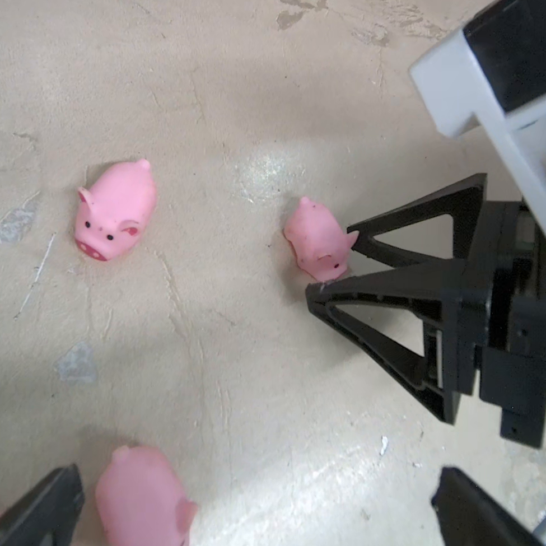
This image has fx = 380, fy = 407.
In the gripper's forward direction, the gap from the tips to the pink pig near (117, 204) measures 10 cm.
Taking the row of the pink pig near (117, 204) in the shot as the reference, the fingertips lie below it.
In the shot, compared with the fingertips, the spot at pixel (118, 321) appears higher.
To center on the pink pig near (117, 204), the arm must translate left.
